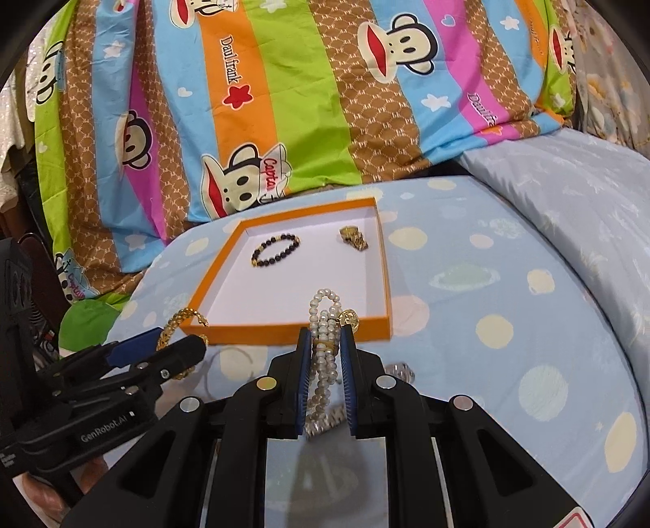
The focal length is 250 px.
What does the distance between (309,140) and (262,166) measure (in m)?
0.114

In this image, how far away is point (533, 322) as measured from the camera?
164 millimetres

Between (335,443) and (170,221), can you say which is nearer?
(335,443)

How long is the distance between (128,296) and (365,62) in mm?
811

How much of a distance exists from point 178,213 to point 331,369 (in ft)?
1.848

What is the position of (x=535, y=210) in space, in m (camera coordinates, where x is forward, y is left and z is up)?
(0.234, -0.269, 0.080)

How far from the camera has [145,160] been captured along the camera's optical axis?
20.61 inches

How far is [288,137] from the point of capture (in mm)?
462

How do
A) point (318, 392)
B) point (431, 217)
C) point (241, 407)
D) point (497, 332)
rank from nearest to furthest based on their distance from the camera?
point (241, 407), point (318, 392), point (497, 332), point (431, 217)

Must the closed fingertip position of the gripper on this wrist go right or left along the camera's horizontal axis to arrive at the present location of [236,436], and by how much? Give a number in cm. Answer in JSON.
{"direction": "left", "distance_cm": 2.4}

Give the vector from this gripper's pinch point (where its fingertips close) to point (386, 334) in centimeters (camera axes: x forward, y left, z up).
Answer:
(6.4, -4.6, -1.3)

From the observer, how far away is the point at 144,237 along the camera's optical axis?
0.556m

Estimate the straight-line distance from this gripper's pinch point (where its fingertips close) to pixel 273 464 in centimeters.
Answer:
11.1

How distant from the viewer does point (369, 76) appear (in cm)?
42.5

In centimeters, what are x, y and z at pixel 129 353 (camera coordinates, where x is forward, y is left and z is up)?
(14.2, 15.2, -6.2)

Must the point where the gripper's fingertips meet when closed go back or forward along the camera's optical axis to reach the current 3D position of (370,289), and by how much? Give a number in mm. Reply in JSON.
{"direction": "forward", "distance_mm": 119}

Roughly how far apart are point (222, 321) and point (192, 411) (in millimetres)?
222

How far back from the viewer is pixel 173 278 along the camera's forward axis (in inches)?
14.39

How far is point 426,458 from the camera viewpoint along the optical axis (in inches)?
1.72

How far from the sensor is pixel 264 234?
15.18 inches

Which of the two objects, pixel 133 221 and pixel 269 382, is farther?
pixel 133 221

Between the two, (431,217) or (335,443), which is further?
(431,217)

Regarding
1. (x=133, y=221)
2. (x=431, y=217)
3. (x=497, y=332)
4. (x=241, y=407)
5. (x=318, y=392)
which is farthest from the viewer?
(x=133, y=221)

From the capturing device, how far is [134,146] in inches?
19.09

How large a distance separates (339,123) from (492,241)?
37.8 cm

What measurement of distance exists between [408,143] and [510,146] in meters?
0.226

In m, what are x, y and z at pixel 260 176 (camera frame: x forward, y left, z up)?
(0.501, 0.142, 0.209)
